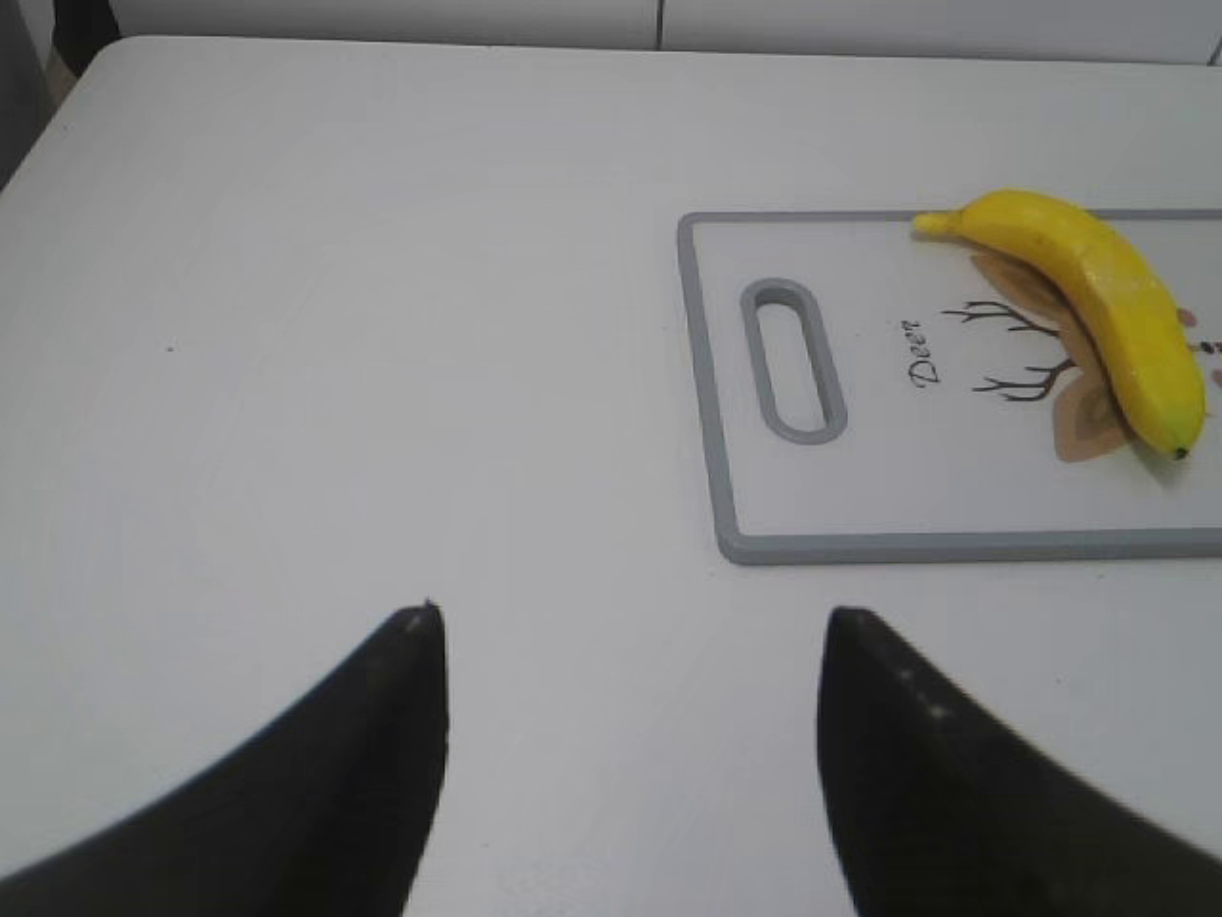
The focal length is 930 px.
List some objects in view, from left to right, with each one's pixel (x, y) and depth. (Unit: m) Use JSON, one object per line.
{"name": "white cutting board", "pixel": [955, 442], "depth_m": 0.434}
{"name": "yellow banana", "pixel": [1131, 318], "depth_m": 0.446}

